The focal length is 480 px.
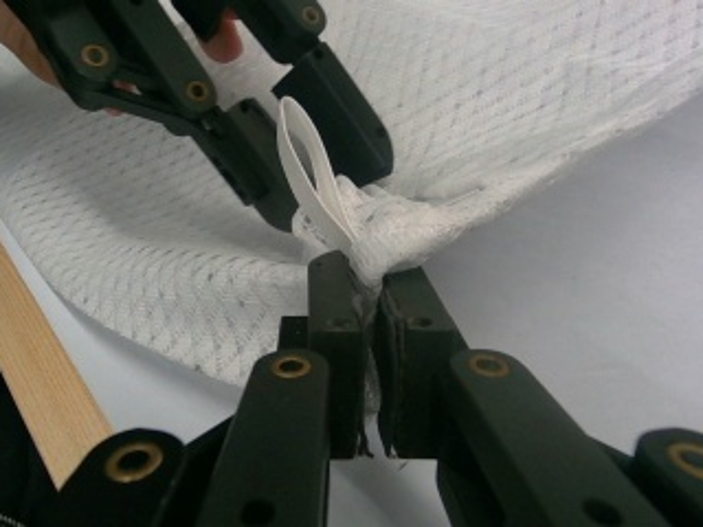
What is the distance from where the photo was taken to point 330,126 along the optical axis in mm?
134

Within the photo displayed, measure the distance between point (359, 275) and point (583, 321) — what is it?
0.240ft

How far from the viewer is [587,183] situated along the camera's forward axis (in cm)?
15.1

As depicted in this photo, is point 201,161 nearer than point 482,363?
No

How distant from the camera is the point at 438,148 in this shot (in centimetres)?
16.1

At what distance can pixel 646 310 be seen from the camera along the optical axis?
0.133 metres

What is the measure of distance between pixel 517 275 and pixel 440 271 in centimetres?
2.2

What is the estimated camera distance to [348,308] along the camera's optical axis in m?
0.082

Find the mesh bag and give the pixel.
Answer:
(570, 97)

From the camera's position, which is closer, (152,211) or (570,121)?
(570,121)

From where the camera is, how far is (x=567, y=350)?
0.133 m

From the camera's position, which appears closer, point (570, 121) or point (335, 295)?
point (335, 295)

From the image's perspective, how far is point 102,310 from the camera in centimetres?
16.4

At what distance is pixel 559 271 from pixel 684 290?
0.101ft

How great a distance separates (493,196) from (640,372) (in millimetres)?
62

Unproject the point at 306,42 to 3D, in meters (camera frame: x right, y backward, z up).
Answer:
(-0.012, -0.129, 0.060)

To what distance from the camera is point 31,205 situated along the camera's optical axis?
0.195 m

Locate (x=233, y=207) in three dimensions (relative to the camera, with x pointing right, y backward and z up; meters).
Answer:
(-0.044, -0.177, 0.021)
